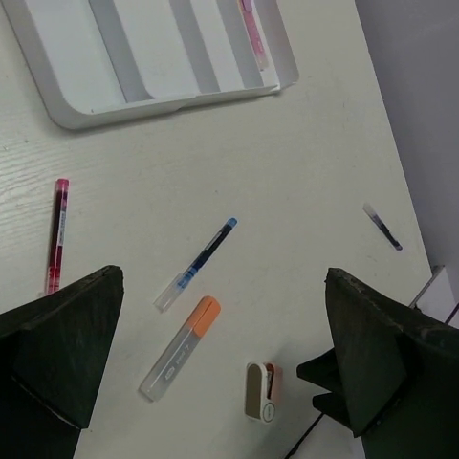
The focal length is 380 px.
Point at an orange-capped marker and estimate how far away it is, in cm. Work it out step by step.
Pixel: (173, 358)
Opposite edges: (147, 396), (215, 298)
Apparent size = sqrt((215 - 147)**2 + (396 - 298)**2) = 119 px
True size ~ 11.7 cm
Depth = focal length * true size / apparent size = 380 * 11.7 / 119 = 37.4 cm
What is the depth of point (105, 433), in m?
0.328
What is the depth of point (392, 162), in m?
0.771
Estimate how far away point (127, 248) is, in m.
0.363
